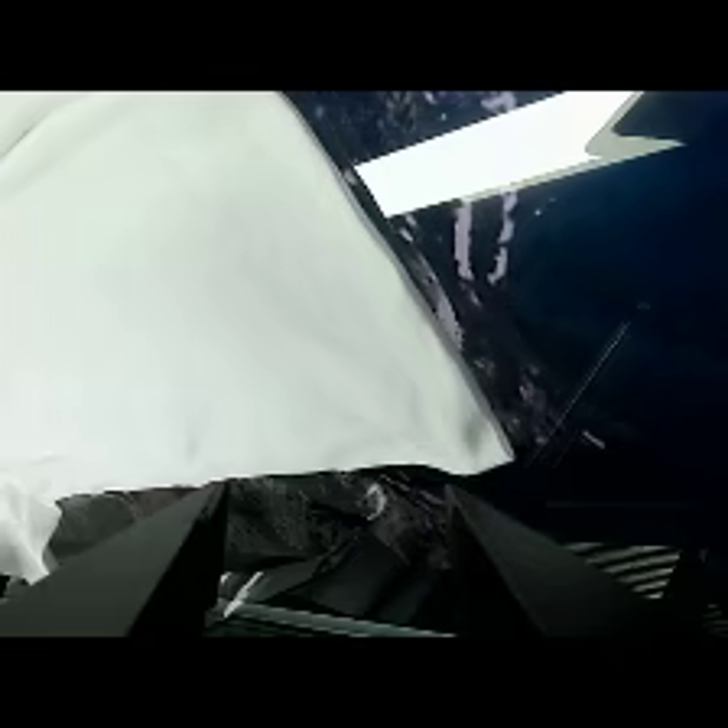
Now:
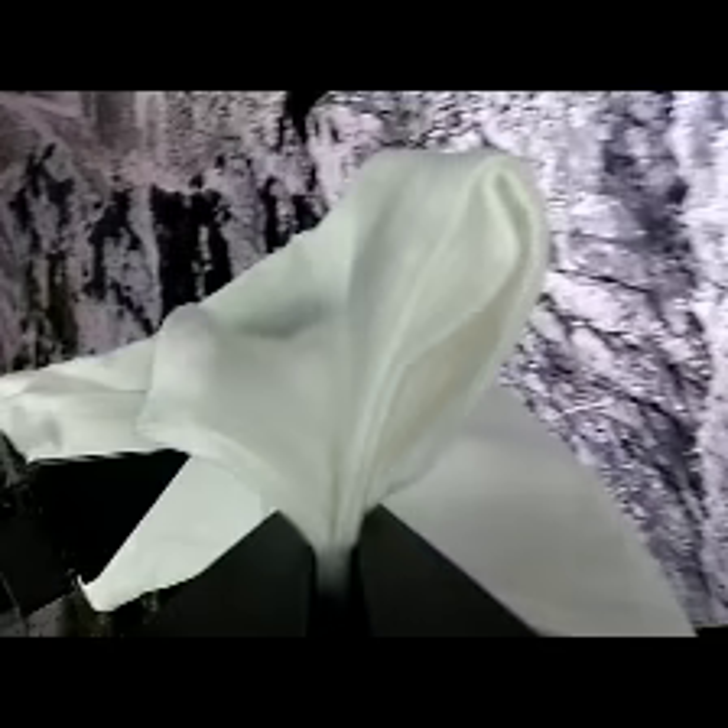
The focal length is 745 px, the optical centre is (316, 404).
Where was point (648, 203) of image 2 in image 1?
out of view
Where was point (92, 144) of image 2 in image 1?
out of view
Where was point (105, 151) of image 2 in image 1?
out of view
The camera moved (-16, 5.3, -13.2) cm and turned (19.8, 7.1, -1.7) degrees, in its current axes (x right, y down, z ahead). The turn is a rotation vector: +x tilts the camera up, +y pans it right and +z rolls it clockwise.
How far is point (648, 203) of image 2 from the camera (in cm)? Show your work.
Match in image 1: out of view, so can't triangulate
Depth by eye: about 35.4 cm
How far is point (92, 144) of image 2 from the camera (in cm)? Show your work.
Match in image 1: out of view, so can't triangulate
Depth by eye: about 50.1 cm
